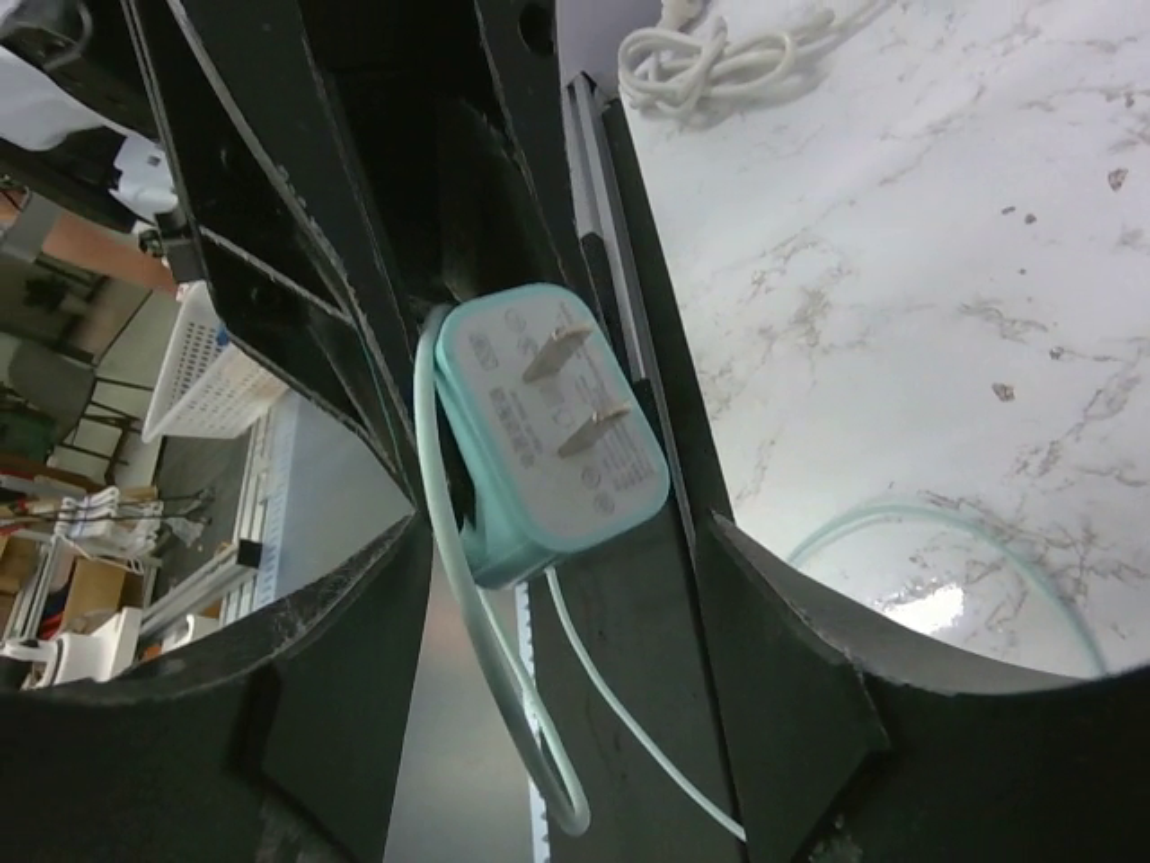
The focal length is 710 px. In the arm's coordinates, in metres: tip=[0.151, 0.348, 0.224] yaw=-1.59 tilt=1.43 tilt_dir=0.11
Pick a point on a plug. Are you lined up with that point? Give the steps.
Plug: pixel (565, 462)
Going straight down, the gripper lands at: (562, 531)
Error right in the image ≈ 0.031 m
Error up in the image ≈ -0.007 m (as if seen from straight overhead; perspective puts the point's pixel above the landing spot)
Image right, in the arm's axes = (cos(yaw), sin(yaw)) = (cos(-1.59), sin(-1.59)) = (-0.019, -1.000)
Image up, in the arm's axes = (-sin(yaw), cos(yaw)) = (1.000, -0.019)
Move = error right × image right + error up × image up = 0.031 × (-0.019, -1.000) + (-0.007) × (1.000, -0.019) = (-0.008, -0.031) m
New position = tip + move = (0.151, 0.348) + (-0.008, -0.031) = (0.143, 0.317) m
Length of the move = √((-0.008)² + (-0.031)²) = 0.032 m
Lined up (within 0.02 m)? 0.032 ≥ 0.02, so no
